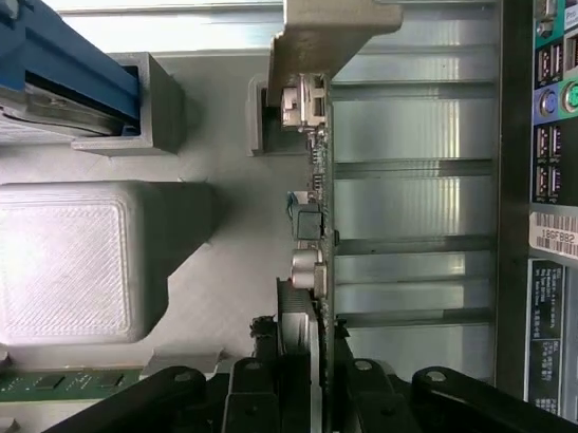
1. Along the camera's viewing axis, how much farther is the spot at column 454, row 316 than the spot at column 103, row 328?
15.3cm
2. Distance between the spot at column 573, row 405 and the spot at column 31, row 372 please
27.0cm
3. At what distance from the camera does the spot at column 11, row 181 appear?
20.1cm
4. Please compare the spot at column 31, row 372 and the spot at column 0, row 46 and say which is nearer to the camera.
the spot at column 0, row 46
